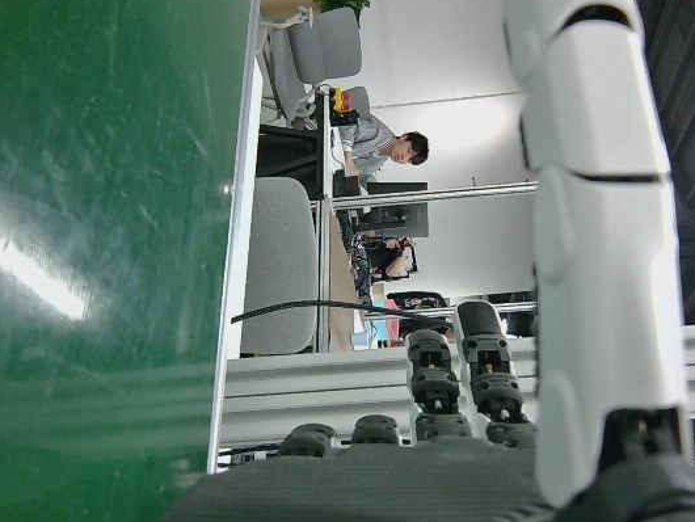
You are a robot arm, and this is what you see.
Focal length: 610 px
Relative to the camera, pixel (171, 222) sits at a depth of 0.280 m.
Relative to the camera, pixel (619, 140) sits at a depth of 0.069 m.
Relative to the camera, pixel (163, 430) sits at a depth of 0.254 m.
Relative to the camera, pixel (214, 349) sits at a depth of 0.329 m.
